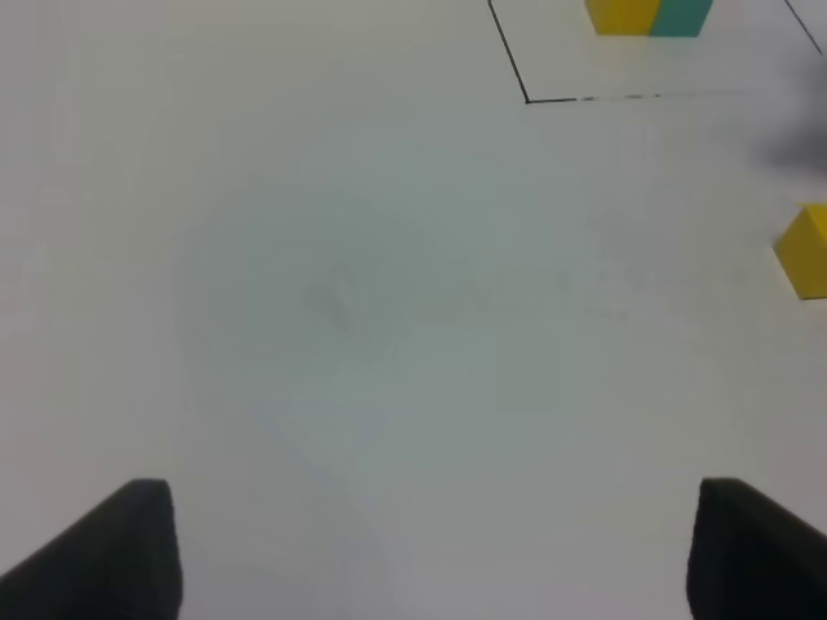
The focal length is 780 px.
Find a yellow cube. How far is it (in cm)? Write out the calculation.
Pixel: (806, 249)
Opposite edges: (800, 211), (800, 299)
Size in the image = 299 - 211 = 88 px
Actual size ≈ 4.9 cm
Depth = focal length * actual size / size in the image = 780 * 4.9 / 88 = 43.4 cm
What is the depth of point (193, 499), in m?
0.344
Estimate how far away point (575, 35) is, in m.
0.553
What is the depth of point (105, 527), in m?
0.101
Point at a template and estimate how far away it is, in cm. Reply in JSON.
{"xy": [530, 96], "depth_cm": 51.4}
